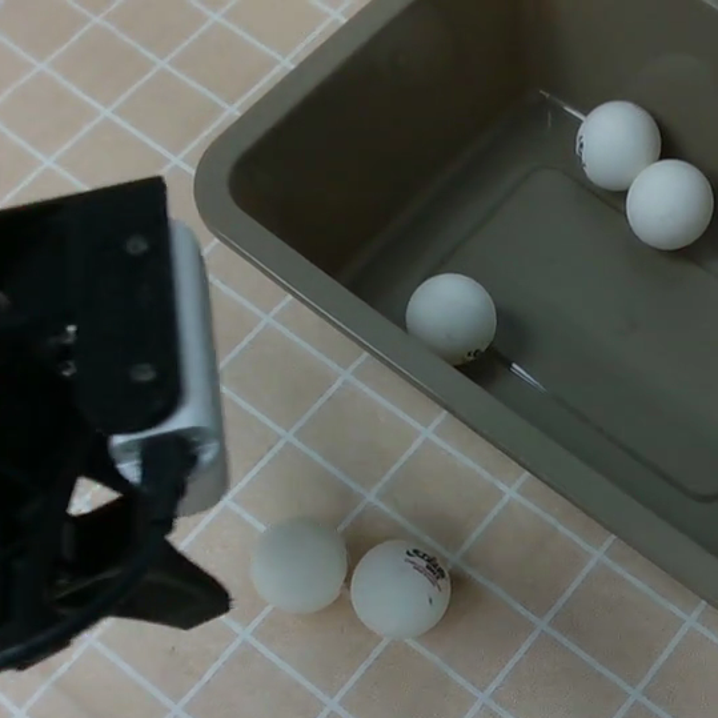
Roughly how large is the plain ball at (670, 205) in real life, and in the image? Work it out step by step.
True size ~ 4.0 cm
Edges: (670, 160), (670, 249)
Size in pixels = 249 - 160 = 89 px
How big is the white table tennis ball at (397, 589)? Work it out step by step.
True size ~ 3.9 cm
Edges: (356, 569), (444, 613)
Size in pixels = sqrt((444 - 356)**2 + (613 - 569)**2) = 98 px
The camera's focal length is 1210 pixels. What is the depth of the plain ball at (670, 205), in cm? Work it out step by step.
Depth = focal length * true size / size in pixels = 1210 * 4.0 / 89 = 54.4 cm
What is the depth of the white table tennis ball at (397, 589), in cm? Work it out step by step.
Depth = focal length * true size / size in pixels = 1210 * 3.9 / 98 = 48.2 cm
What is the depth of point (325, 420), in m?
0.54
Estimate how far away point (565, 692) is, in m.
0.49
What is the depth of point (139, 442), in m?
0.30
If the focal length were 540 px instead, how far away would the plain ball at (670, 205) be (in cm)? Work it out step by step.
Depth = focal length * true size / size in pixels = 540 * 4.0 / 89 = 24.3 cm
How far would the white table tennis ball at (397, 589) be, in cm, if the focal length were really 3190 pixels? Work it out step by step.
Depth = focal length * true size / size in pixels = 3190 * 3.9 / 98 = 126.9 cm
